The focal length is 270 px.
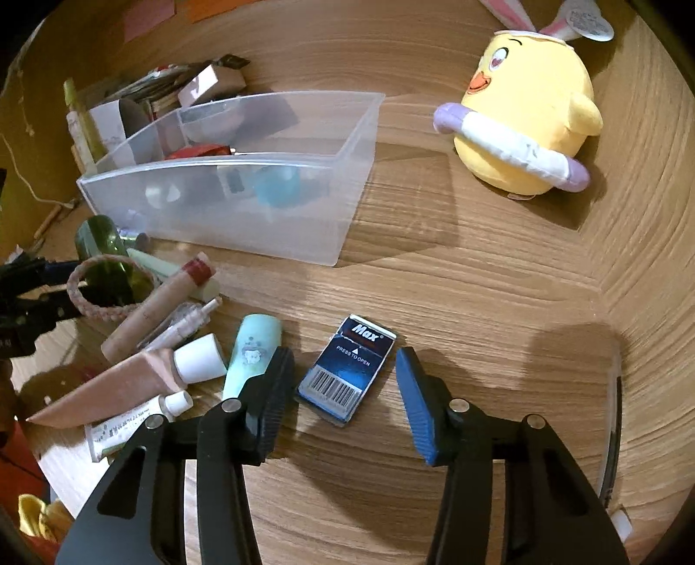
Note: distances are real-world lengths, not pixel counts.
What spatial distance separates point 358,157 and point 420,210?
7.4cm

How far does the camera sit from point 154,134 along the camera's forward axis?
215 mm

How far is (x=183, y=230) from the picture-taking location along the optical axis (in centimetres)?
17.5

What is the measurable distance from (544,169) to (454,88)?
203 mm

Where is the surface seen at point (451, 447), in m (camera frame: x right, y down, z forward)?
(0.030, 0.044, 0.060)

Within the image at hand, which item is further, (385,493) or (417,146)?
(417,146)

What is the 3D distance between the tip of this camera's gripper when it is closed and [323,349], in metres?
0.01

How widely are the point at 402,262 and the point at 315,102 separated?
18.1 cm

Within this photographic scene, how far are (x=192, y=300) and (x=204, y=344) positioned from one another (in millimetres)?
37

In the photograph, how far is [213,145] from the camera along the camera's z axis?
8.94 inches

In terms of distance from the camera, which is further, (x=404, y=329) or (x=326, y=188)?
(x=404, y=329)

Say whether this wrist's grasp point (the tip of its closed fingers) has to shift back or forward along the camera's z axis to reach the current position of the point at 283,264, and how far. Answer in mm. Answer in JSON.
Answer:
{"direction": "forward", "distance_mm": 41}

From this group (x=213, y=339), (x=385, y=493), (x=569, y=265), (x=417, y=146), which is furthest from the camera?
(x=417, y=146)

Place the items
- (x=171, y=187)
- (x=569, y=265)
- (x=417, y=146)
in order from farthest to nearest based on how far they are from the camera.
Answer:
(x=417, y=146) → (x=569, y=265) → (x=171, y=187)

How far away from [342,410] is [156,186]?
0.577ft

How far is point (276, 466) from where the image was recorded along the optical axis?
98 mm

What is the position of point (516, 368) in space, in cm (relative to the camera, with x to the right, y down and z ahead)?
(9.6, 4.4, 12.1)

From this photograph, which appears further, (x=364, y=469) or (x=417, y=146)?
(x=417, y=146)

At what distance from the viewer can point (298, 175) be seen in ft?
0.38

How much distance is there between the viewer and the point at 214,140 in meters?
0.27

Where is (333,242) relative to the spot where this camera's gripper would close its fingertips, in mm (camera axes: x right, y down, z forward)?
(-6, -63, 22)

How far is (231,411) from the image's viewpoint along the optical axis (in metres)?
0.07

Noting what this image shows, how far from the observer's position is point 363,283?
16.0 cm

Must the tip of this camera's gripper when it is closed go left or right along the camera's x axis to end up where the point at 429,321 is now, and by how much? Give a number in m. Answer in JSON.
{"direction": "right", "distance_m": 0.047}

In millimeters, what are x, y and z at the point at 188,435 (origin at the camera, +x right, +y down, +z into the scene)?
(-47, 45, 63)

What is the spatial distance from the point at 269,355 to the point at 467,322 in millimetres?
108

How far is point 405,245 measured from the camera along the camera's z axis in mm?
178
